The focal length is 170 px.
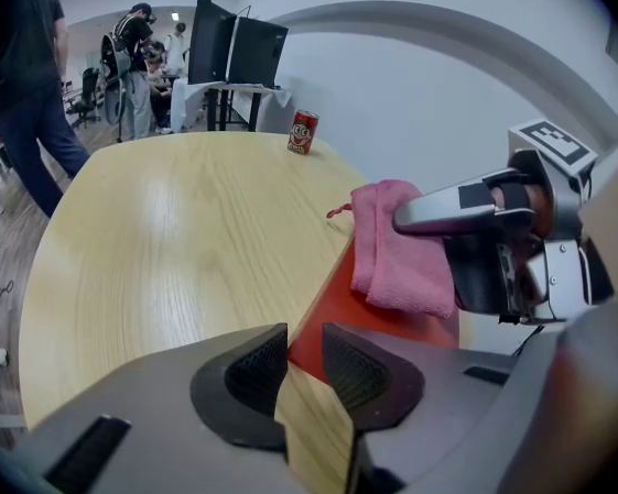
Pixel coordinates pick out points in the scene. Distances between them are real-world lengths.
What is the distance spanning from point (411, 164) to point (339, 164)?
596 millimetres

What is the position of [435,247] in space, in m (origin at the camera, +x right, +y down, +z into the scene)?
(0.100, 0.001, 0.114)

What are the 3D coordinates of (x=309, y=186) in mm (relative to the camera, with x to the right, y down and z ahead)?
(0, -103, 270)

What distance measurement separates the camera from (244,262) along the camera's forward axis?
153mm

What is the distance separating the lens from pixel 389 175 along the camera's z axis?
0.828m

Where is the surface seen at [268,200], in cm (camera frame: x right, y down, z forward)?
(-5.5, -6.3, 21.7)

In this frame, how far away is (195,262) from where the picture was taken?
13.6 cm

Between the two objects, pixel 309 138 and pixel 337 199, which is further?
pixel 309 138

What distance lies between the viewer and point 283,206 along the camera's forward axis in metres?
0.219

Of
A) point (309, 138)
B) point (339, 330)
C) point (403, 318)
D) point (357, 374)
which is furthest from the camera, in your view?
point (309, 138)

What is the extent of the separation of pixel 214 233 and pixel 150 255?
69 millimetres

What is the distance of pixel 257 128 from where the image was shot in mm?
1884

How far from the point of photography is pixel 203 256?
0.142 m

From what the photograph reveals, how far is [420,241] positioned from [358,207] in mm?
62

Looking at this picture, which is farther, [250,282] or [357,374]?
[250,282]

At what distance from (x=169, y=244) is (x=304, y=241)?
146 millimetres

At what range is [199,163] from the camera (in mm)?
223

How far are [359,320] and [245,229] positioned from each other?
149 millimetres

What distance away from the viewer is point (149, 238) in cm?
13.1

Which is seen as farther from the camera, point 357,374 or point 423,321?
point 423,321

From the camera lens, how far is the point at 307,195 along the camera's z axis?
0.828 feet

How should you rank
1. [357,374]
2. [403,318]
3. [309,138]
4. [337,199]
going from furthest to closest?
[309,138] > [337,199] > [403,318] > [357,374]

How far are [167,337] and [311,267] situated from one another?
143mm
